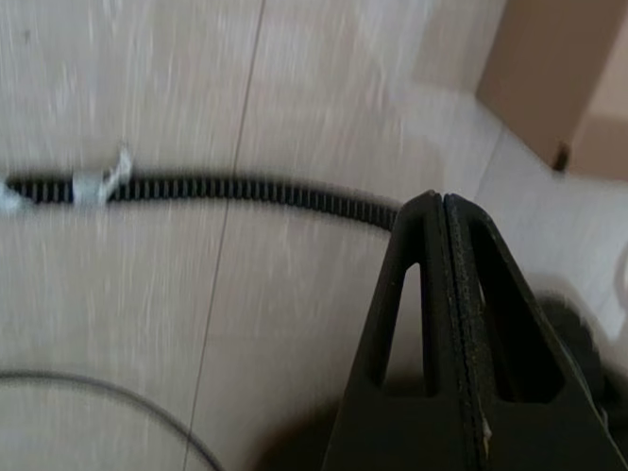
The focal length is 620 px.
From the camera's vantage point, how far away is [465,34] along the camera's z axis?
1.359ft

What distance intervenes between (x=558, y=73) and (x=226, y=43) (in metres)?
0.201

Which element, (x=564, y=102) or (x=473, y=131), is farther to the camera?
(x=473, y=131)

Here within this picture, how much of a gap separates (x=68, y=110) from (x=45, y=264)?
118mm

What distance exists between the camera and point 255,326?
0.524 metres

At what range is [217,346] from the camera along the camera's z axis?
0.527m

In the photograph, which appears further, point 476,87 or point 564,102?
point 476,87

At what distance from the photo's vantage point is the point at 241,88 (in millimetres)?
408

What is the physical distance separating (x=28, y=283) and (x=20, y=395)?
11.3cm

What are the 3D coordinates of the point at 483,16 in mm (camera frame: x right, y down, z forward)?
(114, -148, 410)

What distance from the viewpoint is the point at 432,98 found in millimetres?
437

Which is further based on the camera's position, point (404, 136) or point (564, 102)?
point (404, 136)

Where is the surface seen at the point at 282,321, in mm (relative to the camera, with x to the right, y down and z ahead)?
(-27, 72, 526)

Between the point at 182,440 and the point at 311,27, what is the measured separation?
0.391 meters

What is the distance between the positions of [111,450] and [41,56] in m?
0.355

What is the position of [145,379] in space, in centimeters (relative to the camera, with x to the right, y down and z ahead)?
(-13.9, 12.0, 53.2)

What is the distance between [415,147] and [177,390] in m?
0.289

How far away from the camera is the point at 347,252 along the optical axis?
0.500m

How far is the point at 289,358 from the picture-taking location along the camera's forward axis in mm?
552

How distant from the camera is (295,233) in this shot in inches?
18.90

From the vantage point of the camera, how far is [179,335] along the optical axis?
513 mm
